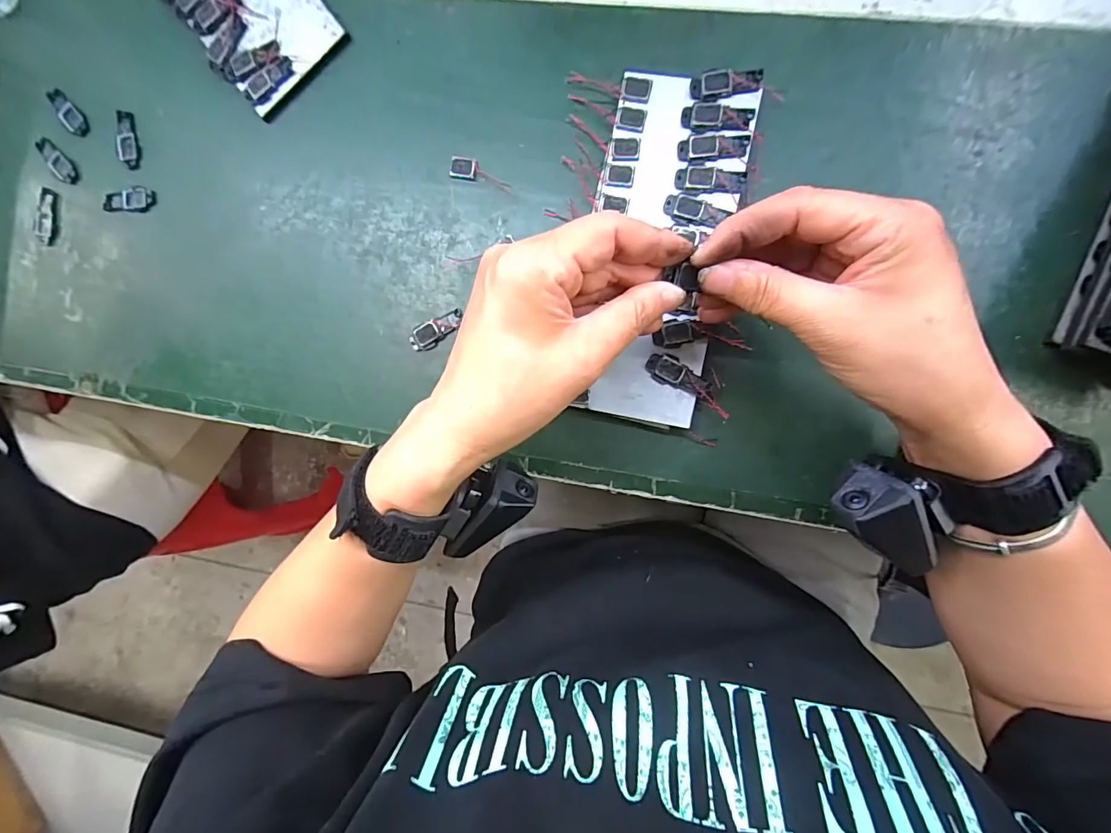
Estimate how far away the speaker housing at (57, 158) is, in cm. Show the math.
Edge pixels: (35, 142), (78, 181)
Real size ≈ 4.3 cm
Size in the image = √((78 - 35)² + (181 - 142)²) = 58 px
Focal length ≈ 480 px
Depth = focal length · real size / size in the image = 480 · 4.3 / 58 = 35.6 cm
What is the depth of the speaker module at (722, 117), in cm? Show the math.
Edge pixels: (680, 117), (755, 114)
Real size ≈ 4.3 cm
Size in the image = √((755 - 680)² + (117 - 114)²) = 75 px
Depth = focal length · real size / size in the image = 480 · 4.3 / 75 = 27.5 cm
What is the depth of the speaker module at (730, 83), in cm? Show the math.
Edge pixels: (689, 90), (763, 74)
Real size ≈ 4.3 cm
Size in the image = √((763 - 689)² + (90 - 74)²) = 76 px
Depth = focal length · real size / size in the image = 480 · 4.3 / 76 = 27.2 cm
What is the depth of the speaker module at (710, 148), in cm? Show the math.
Edge pixels: (677, 151), (751, 143)
Real size ≈ 4.3 cm
Size in the image = √((751 - 677)² + (151 - 143)²) = 74 px
Depth = focal length · real size / size in the image = 480 · 4.3 / 74 = 27.9 cm
